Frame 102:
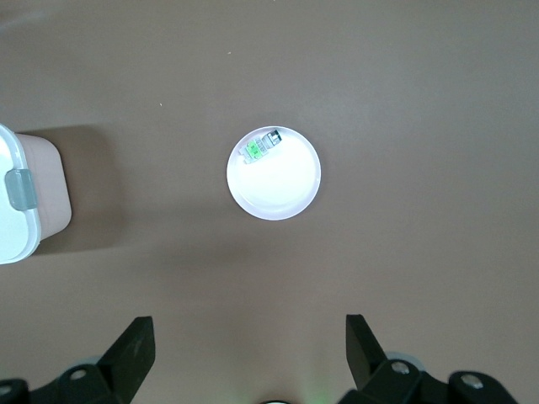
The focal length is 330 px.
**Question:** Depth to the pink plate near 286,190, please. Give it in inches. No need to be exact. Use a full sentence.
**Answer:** The range from the camera to the pink plate near 286,190 is 26 in.

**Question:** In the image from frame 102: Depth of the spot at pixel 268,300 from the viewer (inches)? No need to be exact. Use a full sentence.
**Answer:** Along the camera's viewing axis, the spot at pixel 268,300 is 28 in out.

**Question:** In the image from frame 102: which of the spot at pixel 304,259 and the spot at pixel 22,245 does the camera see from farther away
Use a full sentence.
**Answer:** Ranking the spot at pixel 304,259 and the spot at pixel 22,245 by depth, the farther comes out as the spot at pixel 304,259.

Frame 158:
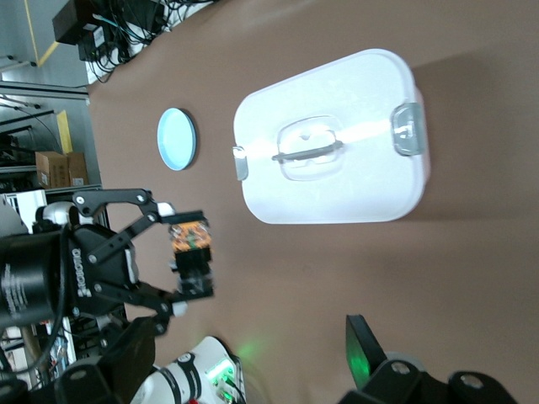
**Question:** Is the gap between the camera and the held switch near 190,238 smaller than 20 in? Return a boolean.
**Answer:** True

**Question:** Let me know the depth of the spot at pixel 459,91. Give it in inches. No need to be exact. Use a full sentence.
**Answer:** The picture puts the spot at pixel 459,91 at a depth of 20 in.

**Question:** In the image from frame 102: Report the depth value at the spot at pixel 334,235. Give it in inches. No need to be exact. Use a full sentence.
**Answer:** The distance between the lens and the spot at pixel 334,235 is 27 in.

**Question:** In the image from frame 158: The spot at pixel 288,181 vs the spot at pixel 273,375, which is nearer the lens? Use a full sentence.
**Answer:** When the spot at pixel 288,181 and the spot at pixel 273,375 are compared by distance to the camera, the closer is the spot at pixel 288,181.

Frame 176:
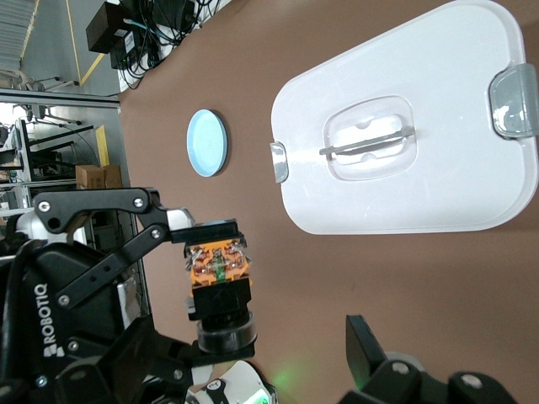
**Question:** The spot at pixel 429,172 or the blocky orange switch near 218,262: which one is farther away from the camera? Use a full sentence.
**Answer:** As for the spot at pixel 429,172 and the blocky orange switch near 218,262, the farther away is the spot at pixel 429,172.

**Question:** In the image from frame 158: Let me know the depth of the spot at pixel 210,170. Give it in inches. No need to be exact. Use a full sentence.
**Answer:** The range from the camera to the spot at pixel 210,170 is 36 in.

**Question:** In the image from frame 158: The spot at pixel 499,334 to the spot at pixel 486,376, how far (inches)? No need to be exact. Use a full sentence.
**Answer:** The spot at pixel 486,376 lies at a distance from the spot at pixel 499,334 of about 22 in.

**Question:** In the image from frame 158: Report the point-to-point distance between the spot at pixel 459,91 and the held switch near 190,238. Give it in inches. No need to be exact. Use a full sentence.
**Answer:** A string stretched from the spot at pixel 459,91 to the held switch near 190,238 would measure 19 in.

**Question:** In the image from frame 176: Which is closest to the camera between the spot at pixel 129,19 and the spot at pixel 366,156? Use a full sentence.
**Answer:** From the camera's viewpoint, the closer of the spot at pixel 129,19 and the spot at pixel 366,156 is the spot at pixel 366,156.

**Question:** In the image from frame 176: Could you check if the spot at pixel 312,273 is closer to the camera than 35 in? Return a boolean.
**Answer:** True

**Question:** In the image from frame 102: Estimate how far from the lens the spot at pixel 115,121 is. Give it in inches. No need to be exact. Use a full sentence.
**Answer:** The estimated depth of the spot at pixel 115,121 from the camera is 26 in.

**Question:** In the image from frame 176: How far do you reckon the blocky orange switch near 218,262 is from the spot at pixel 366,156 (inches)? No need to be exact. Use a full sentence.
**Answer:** The distance of the blocky orange switch near 218,262 from the spot at pixel 366,156 is about 12 in.

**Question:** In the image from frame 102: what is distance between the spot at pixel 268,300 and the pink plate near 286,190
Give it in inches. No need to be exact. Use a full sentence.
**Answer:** From the spot at pixel 268,300 to the pink plate near 286,190 it is 10 in.

